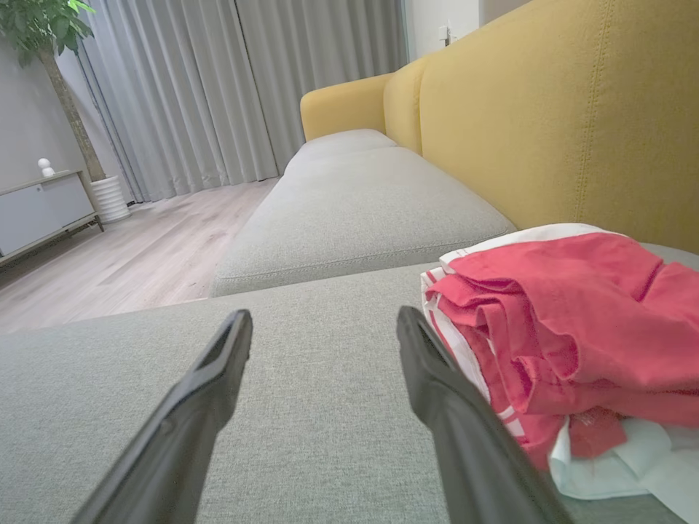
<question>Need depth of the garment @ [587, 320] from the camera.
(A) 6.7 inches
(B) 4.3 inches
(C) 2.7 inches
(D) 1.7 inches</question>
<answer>A</answer>
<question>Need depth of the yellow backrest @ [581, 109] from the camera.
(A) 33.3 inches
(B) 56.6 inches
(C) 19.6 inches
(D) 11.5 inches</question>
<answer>C</answer>
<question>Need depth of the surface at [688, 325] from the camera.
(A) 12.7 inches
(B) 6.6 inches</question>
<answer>B</answer>
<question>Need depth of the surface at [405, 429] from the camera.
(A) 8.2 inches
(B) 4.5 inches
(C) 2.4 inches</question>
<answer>A</answer>
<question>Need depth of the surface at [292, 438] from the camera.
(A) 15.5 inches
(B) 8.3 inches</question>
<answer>B</answer>
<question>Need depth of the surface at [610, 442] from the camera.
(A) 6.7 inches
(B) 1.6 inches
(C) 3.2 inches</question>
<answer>A</answer>
